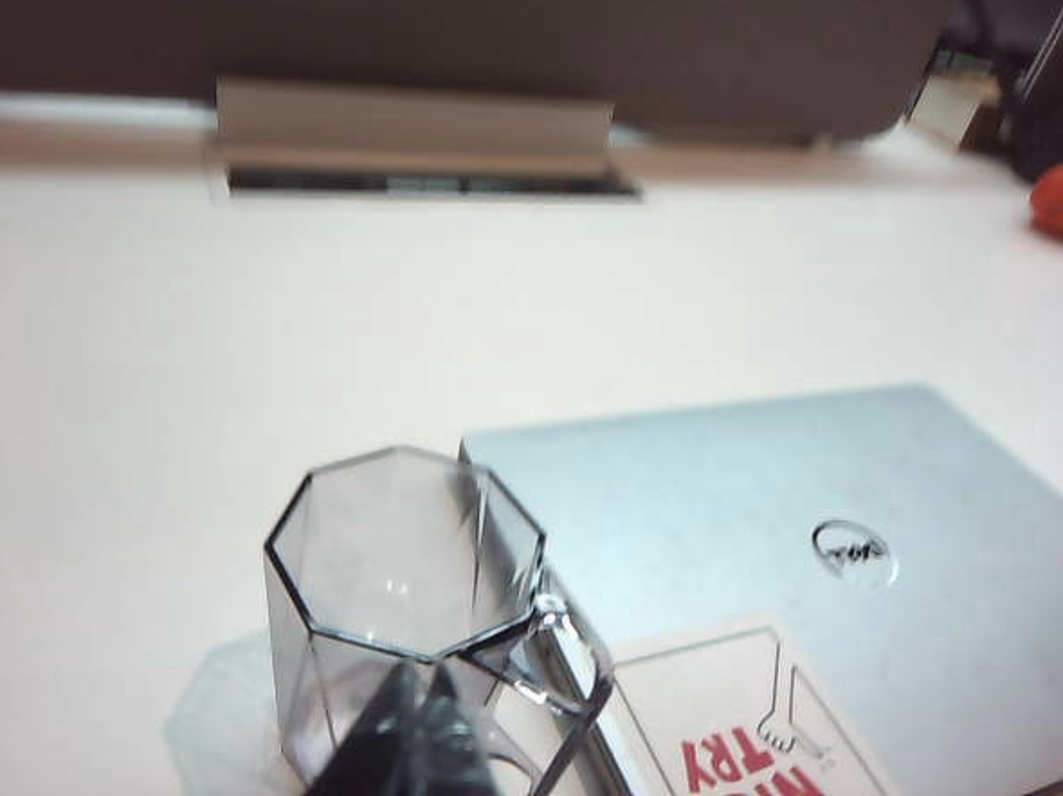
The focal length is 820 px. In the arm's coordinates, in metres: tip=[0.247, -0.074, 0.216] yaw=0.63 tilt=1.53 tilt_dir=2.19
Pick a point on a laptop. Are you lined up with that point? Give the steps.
Laptop: pixel (777, 560)
Going straight down, the gripper lands: below the image
Error right in the image ≈ 0.159 m
Error up in the image ≈ 0.215 m
Image right, in the arm's axes = (cos(yaw), sin(yaw)) = (cos(0.63), sin(0.63)) = (0.808, 0.589)
Image up, in the arm's axes = (-sin(yaw), cos(yaw)) = (-0.589, 0.808)
Move = error right × image right + error up × image up = 0.159 × (0.808, 0.589) + 0.215 × (-0.589, 0.808) = (0.002, 0.267) m
Goal = tip + move = (0.247, -0.074) + (0.002, 0.267) = (0.249, 0.193) m
Distance to move = √(0.002² + 0.267²) = 0.267 m
Lined up (within 0.02 m)? 0.267 ≥ 0.02, so no
